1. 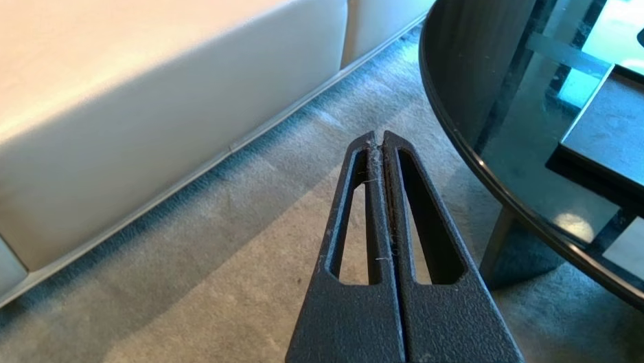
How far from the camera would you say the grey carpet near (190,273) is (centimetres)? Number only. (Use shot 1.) 91.0
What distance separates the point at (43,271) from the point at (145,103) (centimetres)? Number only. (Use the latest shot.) 32.4
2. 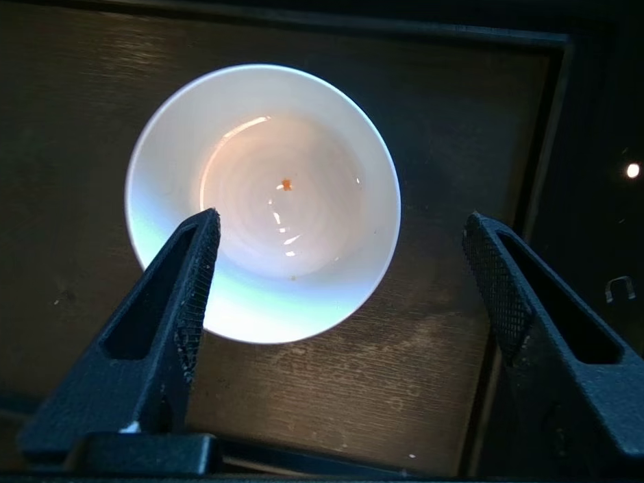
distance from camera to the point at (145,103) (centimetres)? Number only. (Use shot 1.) 69.9
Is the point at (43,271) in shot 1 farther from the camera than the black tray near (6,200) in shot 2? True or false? True
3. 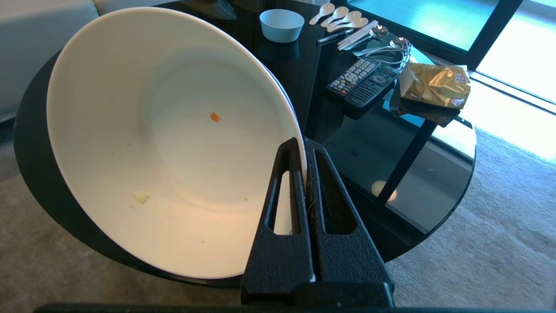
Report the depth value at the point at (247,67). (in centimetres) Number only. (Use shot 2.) 19.5
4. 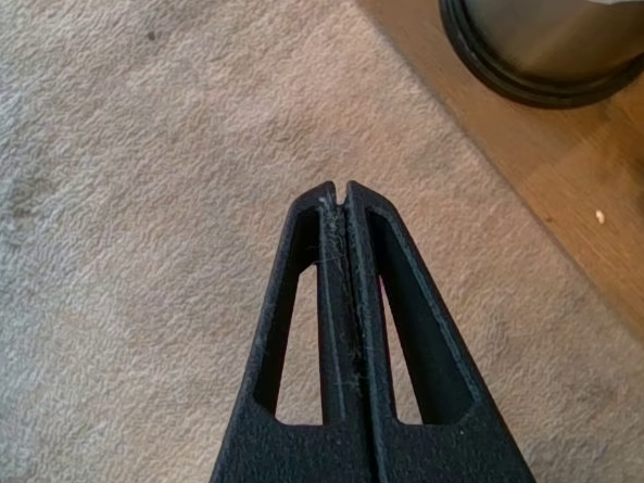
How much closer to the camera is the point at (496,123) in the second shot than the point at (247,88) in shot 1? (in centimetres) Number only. 65.7
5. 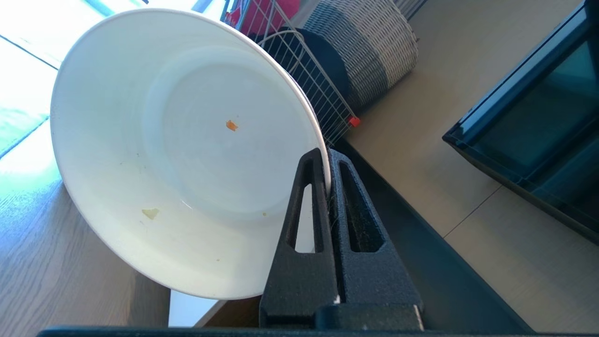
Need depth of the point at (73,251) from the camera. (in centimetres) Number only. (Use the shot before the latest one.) 66.0
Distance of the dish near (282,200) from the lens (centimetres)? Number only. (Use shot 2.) 23.5
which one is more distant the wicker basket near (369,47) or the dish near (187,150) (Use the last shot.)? wicker basket
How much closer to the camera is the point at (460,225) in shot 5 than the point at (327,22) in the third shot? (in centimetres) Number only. 14.2
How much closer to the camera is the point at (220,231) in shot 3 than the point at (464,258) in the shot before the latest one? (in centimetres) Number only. 52.5
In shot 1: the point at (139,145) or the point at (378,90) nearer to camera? point at (139,145)
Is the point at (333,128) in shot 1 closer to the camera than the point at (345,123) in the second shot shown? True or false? False
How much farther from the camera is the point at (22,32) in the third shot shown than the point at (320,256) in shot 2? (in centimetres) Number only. 58.0
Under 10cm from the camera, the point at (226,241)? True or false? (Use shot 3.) False
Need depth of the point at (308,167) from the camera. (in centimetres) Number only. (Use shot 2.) 23.0
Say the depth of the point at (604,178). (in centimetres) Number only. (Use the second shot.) 22.2
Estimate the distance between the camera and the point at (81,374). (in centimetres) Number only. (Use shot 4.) 64.4
